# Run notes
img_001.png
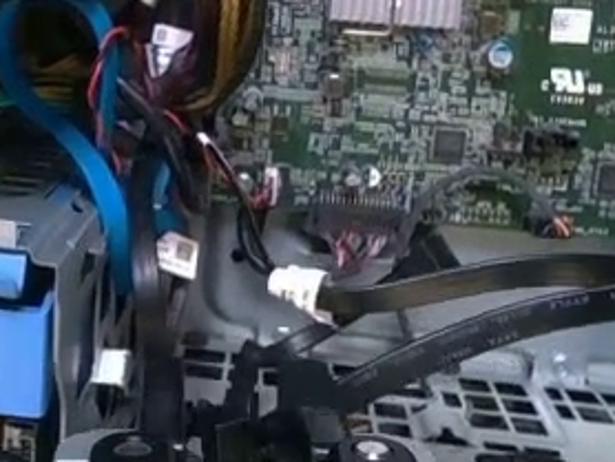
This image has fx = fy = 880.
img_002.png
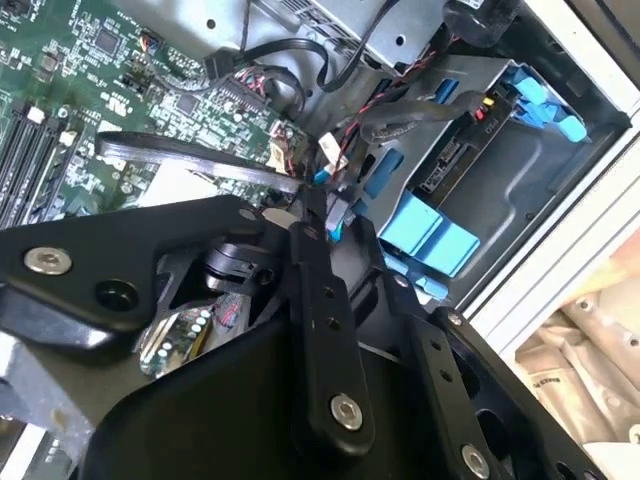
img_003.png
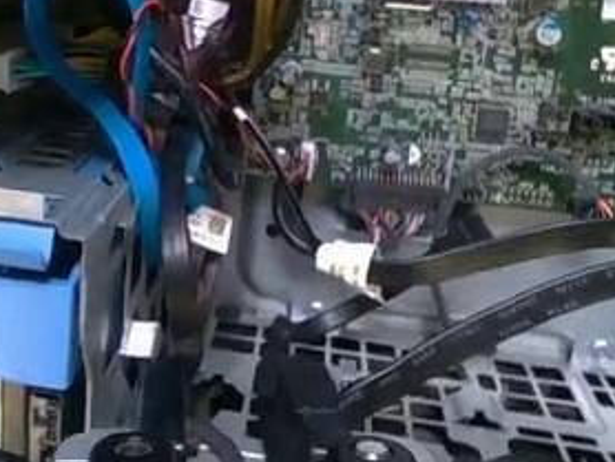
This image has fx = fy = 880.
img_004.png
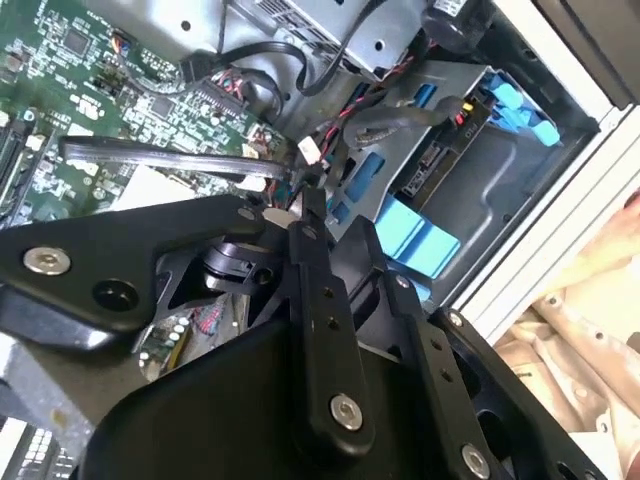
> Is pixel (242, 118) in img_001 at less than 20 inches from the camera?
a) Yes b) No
a
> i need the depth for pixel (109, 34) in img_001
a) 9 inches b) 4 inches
a
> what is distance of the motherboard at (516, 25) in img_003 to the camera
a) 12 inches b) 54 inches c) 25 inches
a
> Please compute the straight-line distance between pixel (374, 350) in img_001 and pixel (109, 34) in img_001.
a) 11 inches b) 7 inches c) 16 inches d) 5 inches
b
